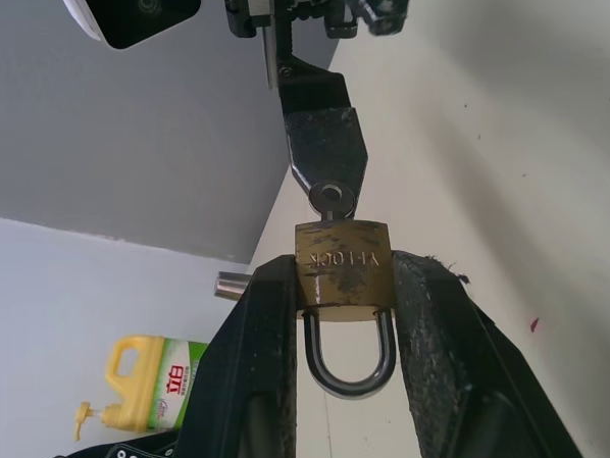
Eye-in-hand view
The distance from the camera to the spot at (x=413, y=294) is 81 mm.
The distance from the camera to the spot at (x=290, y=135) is 127 mm.
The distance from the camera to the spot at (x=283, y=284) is 82 mm.
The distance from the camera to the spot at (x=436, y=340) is 67 mm.
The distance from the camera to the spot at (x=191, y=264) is 786 mm.
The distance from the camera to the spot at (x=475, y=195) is 215 mm.
